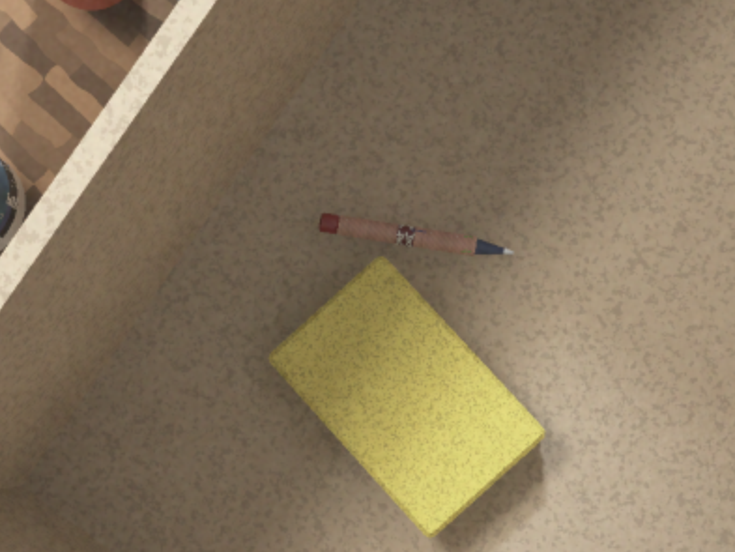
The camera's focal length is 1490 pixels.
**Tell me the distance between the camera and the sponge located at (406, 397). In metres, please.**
0.648 m

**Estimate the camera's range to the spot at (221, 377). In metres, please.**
0.675 m

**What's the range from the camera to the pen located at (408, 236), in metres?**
0.673 m

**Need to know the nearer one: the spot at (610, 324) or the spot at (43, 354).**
The spot at (43, 354)

